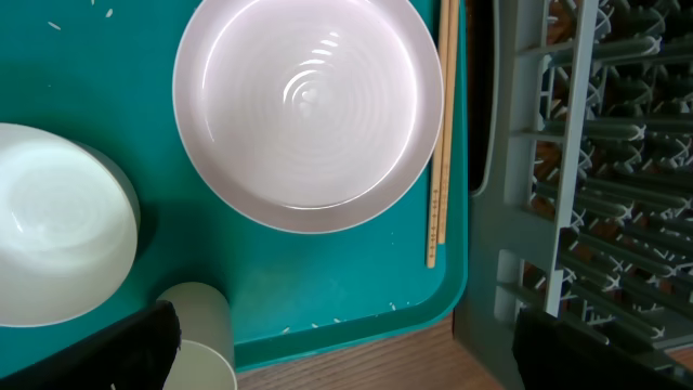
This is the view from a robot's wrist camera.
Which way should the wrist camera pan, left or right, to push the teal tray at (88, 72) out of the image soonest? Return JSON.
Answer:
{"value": "right"}
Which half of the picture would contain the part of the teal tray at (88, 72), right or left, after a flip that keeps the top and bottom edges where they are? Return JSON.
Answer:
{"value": "right"}
